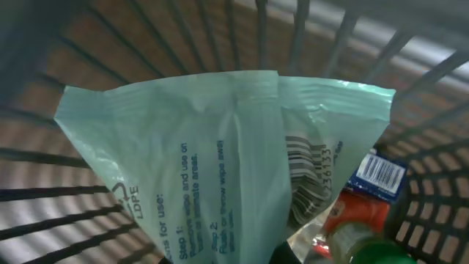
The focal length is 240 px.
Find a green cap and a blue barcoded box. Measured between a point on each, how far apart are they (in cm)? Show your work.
Green cap: at (377, 252), depth ≈ 22.9 cm
Blue barcoded box: at (377, 172), depth ≈ 26.9 cm
Gap across the image ≈ 7.5 cm
Depth gap = 26.9 − 22.9 = 4.0 cm
Straight-line distance = √(gap across the image² + depth gap²) = √(7.5² + 4.0²) = 8.5 cm
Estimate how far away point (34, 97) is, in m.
0.194
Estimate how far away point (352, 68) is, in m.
0.218
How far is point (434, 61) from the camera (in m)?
0.168
